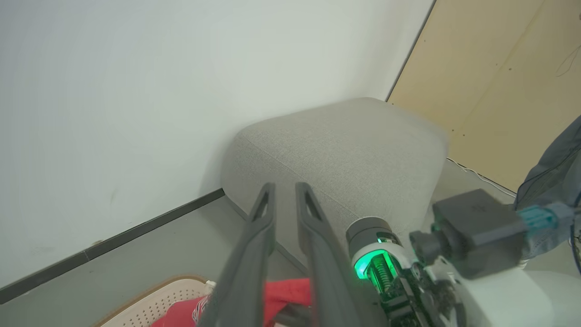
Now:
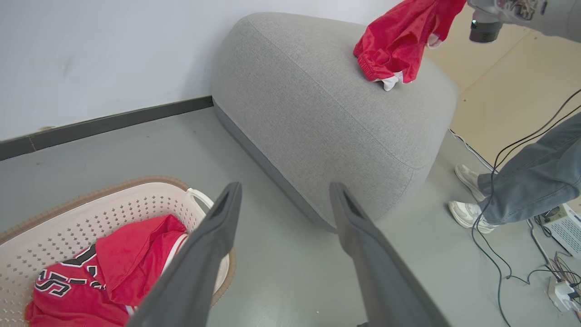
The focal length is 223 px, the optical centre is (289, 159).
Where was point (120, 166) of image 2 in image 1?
[154, 264]
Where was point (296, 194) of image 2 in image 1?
[303, 268]
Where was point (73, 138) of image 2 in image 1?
[117, 246]
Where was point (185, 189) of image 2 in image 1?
[204, 281]
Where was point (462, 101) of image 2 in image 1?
[462, 137]
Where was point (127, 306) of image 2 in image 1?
out of view
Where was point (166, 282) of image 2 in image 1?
on the gripper
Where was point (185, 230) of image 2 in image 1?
hidden
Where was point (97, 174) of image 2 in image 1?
[136, 274]
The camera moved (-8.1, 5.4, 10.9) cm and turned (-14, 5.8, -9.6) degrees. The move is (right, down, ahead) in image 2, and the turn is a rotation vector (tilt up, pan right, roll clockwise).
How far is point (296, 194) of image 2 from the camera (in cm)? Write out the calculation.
Same point in image 1: (303, 268)
Lens distortion: small
Without the rotation = (303, 268) rotated by (14, -5.8, 9.6) degrees = (268, 206)
Shift in x = 268 − 296 = -28 px
Pixels from centre = 268 − 289 = -21 px
Depth = (focal length × move right − pixels from centre × move ahead) / shift = (223 × (-8.1) − (-21) × 10.9) / (-28) = (-1806.3 − (-228.9)) / (-28) = -1577.4 / (-28) = 56.3 cm
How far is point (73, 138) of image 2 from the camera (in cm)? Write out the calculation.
Same point in image 1: (117, 246)
Lens distortion: too large to triangulate
Depth ≈ 46.9 cm
